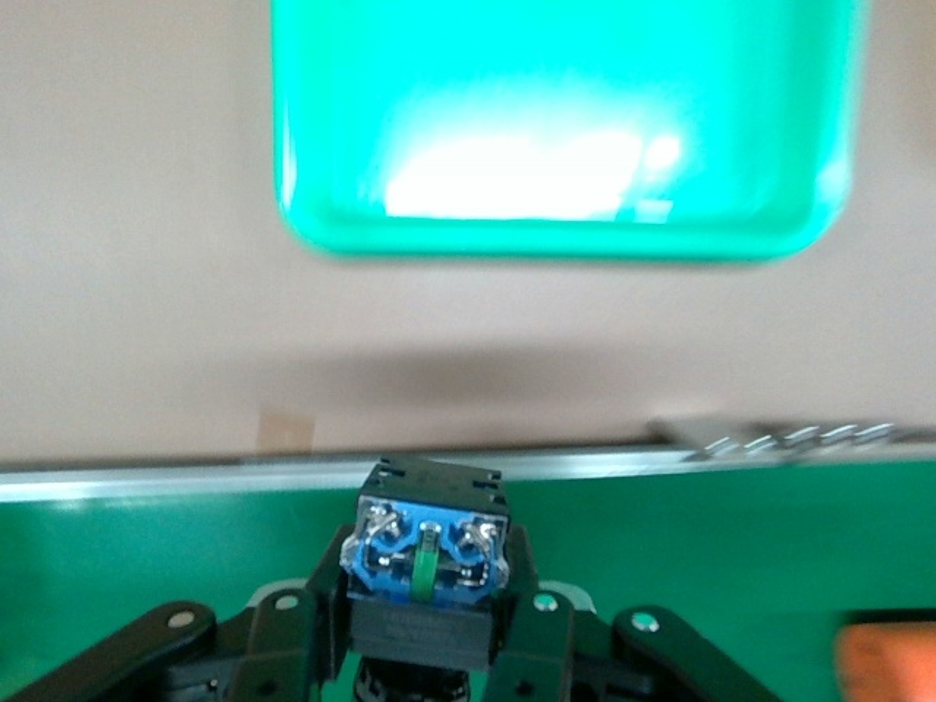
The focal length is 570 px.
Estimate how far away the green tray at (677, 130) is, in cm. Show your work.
Physical size ≈ 25.3 cm
Edge pixels: (275, 130), (851, 130)
Size in the image = 851 - 275 = 576 px
Distance from the camera = focal length × physical size / size in the image = 570 × 25.3 / 576 = 25.0 cm
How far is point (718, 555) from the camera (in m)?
0.22
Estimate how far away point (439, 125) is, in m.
0.27
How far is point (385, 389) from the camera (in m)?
0.29
